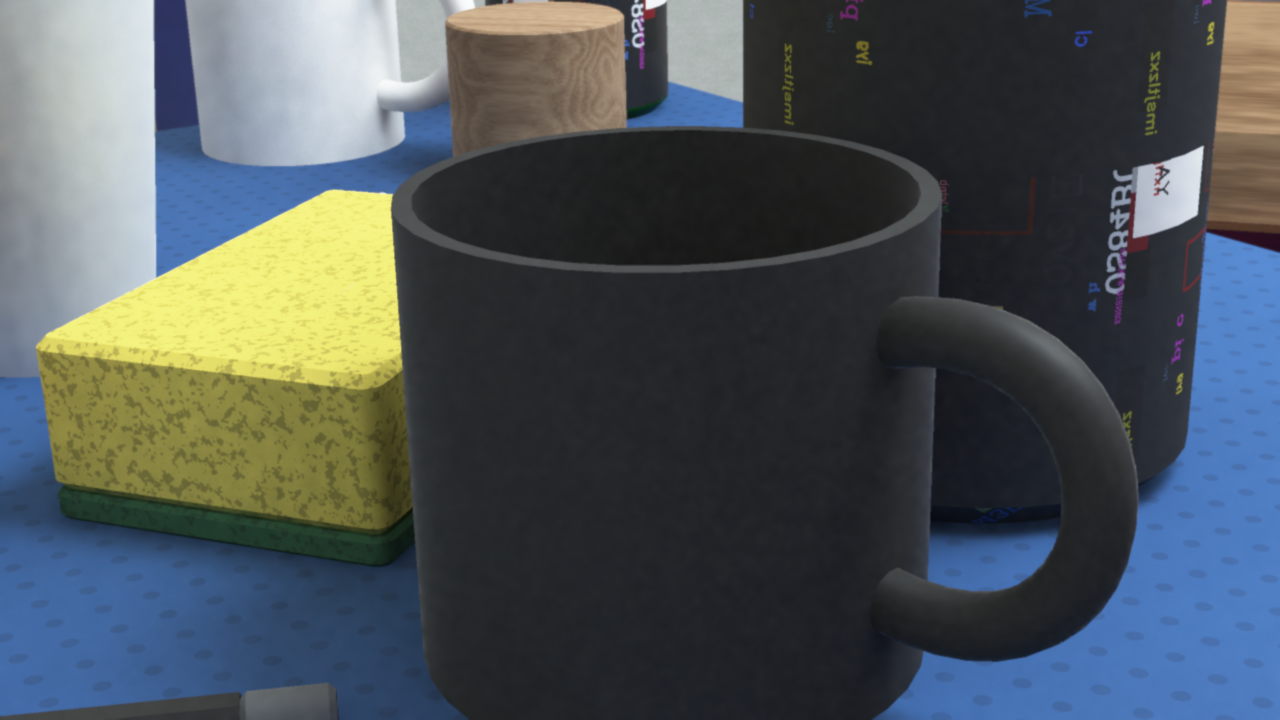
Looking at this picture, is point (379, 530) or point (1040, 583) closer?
point (1040, 583)

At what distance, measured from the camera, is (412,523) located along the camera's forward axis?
1.067ft

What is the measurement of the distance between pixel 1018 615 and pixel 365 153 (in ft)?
1.310

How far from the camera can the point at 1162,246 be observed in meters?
0.316

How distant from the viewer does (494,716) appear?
26.7cm

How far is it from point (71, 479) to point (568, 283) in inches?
5.72

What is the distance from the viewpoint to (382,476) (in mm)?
314

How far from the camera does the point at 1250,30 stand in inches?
65.55

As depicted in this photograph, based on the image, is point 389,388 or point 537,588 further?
point 389,388

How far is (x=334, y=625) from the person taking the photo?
0.986ft

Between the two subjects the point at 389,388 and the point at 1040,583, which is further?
the point at 389,388

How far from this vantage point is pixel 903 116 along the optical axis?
0.992 ft

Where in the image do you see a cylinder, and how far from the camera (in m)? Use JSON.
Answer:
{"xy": [534, 72], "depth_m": 0.540}

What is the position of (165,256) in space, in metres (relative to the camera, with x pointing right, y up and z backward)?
(-0.133, 0.029, -0.501)

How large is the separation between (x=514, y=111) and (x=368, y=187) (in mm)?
56

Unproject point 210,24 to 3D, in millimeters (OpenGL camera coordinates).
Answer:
(-140, 109, -585)

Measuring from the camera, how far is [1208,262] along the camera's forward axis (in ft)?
1.556

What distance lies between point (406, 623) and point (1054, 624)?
0.112m
